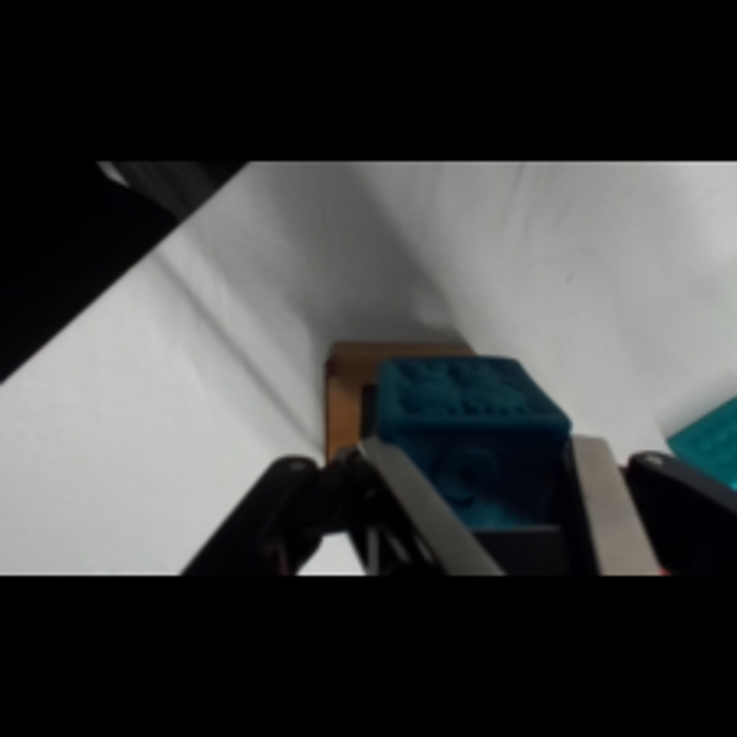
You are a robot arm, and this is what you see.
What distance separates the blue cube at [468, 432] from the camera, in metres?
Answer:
0.11 metres
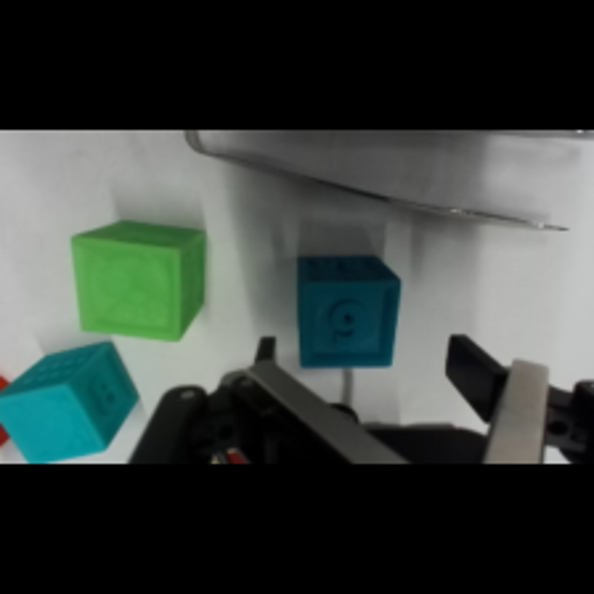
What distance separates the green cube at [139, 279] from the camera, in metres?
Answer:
0.17 metres
